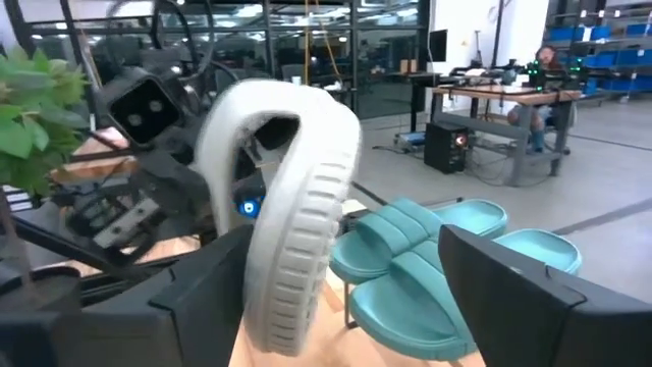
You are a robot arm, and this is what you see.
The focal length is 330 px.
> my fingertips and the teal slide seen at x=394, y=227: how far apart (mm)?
285
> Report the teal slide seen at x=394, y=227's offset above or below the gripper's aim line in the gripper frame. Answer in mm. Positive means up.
-130
